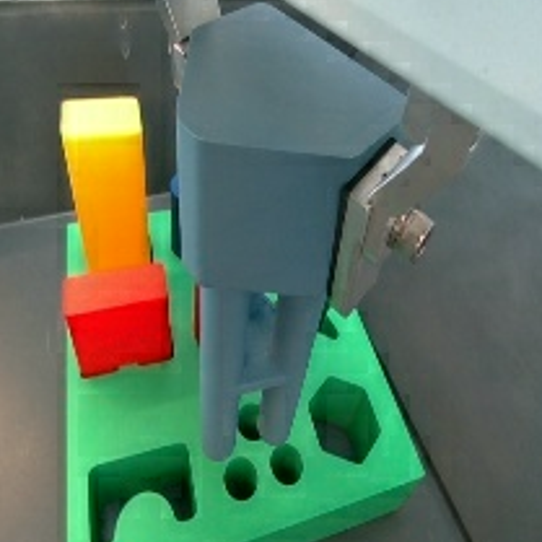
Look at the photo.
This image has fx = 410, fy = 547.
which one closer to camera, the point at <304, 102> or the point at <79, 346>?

point at <304, 102>

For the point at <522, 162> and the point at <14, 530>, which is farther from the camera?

point at <522, 162>

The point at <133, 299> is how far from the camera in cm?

25.3

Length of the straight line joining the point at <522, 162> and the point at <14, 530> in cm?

44.2

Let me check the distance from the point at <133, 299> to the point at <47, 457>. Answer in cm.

12.5

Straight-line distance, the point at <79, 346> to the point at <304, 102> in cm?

20.7

